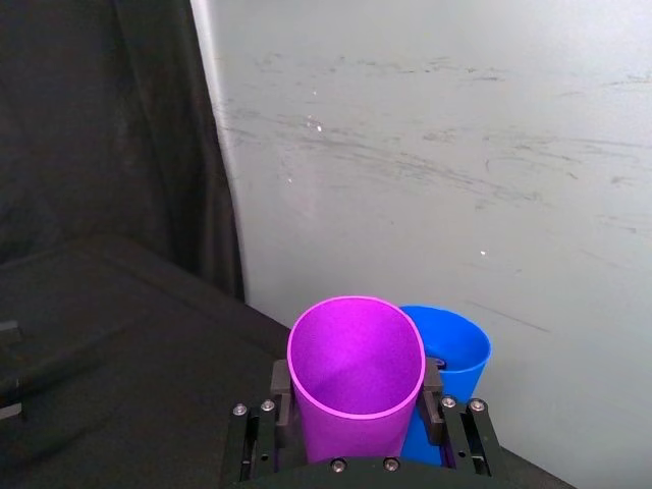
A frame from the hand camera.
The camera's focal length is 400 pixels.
Give the depth of the spot at (x=373, y=379) relative to the camera.

approx. 17.8 centimeters

How much more distant than the spot at (x=559, y=160) is the spot at (x=566, y=355)?

approx. 8.1 centimeters

Camera-to-spot at (x=619, y=204) range?

approx. 44.6 centimeters

